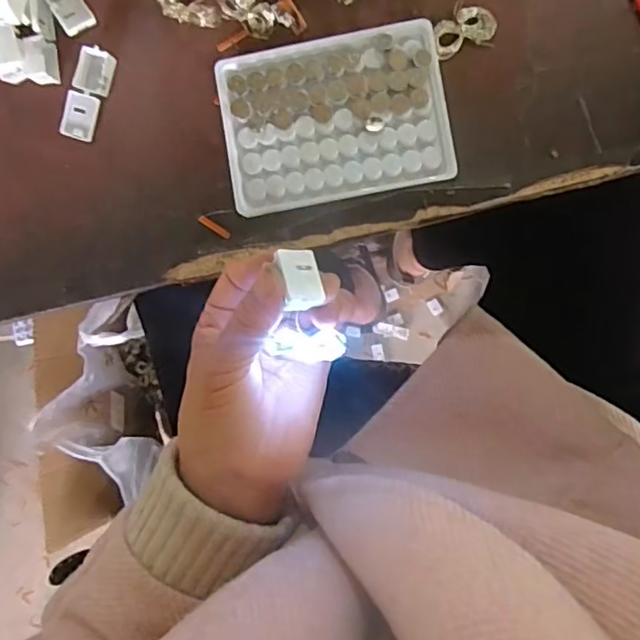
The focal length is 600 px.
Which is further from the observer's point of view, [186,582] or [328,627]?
[186,582]

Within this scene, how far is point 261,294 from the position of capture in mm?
269

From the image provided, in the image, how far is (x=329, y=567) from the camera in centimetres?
27.8

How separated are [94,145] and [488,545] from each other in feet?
1.032

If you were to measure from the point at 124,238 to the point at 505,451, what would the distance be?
0.941 ft

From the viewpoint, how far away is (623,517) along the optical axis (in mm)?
386

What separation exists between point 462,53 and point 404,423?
0.791 feet

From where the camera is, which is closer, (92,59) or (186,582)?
(186,582)

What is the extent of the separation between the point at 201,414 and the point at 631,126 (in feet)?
0.939

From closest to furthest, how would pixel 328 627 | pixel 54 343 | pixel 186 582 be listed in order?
1. pixel 328 627
2. pixel 186 582
3. pixel 54 343

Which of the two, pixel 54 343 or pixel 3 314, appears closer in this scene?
pixel 3 314

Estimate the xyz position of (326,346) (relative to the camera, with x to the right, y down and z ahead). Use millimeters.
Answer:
(3, 11, 290)

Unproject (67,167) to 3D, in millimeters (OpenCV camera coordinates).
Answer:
(-160, -98, 370)

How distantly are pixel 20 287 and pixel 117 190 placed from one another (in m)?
0.087

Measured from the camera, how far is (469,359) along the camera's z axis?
42.4cm

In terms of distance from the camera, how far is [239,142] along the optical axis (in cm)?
35.1

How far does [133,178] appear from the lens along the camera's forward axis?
1.204 ft

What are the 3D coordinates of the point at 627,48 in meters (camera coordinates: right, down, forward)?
(0.178, -0.159, 0.332)

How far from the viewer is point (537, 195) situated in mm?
345

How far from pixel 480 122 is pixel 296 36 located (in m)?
0.124

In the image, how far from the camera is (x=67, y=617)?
1.079ft

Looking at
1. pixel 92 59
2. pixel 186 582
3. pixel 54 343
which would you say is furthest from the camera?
pixel 54 343

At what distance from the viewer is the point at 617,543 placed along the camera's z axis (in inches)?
9.20
